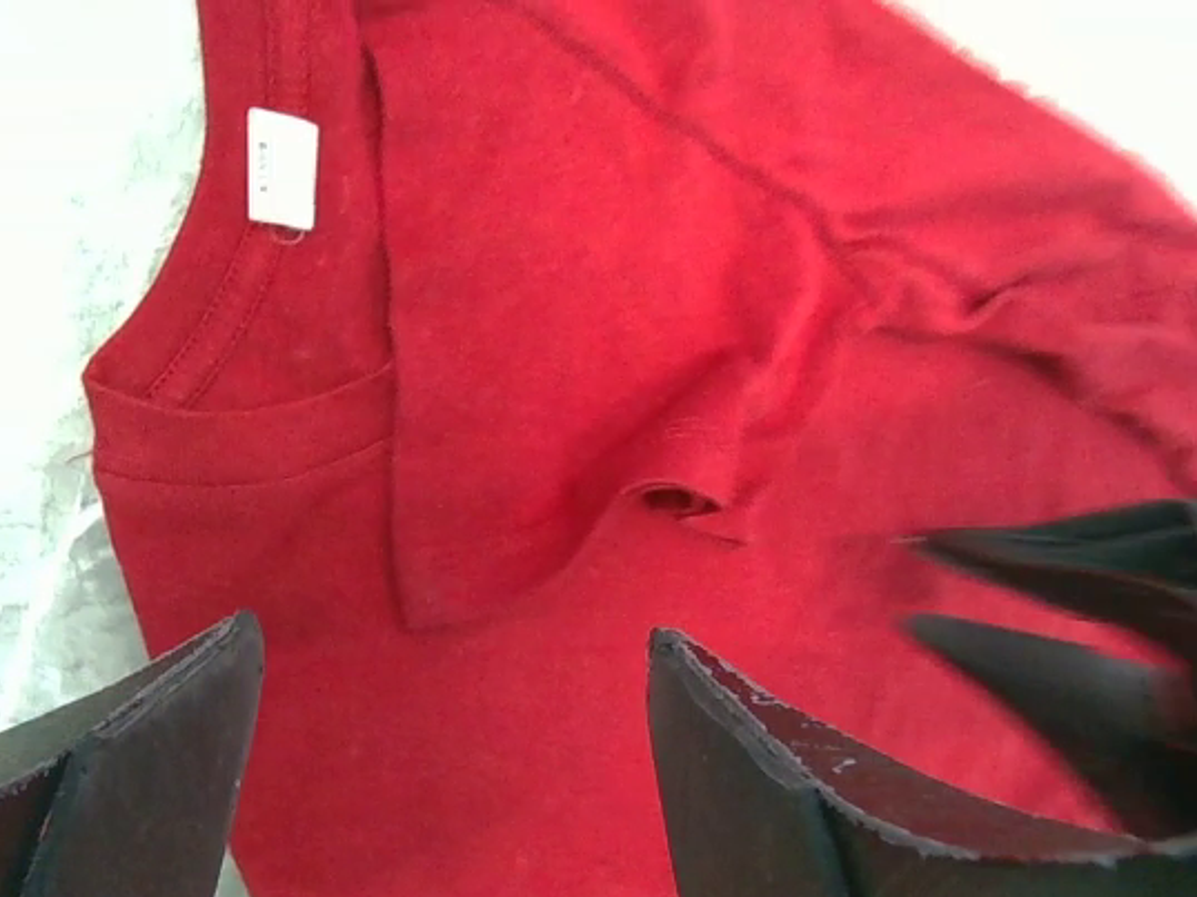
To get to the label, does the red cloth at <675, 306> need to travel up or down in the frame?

up

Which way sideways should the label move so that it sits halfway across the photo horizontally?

right

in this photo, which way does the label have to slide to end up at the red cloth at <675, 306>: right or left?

right

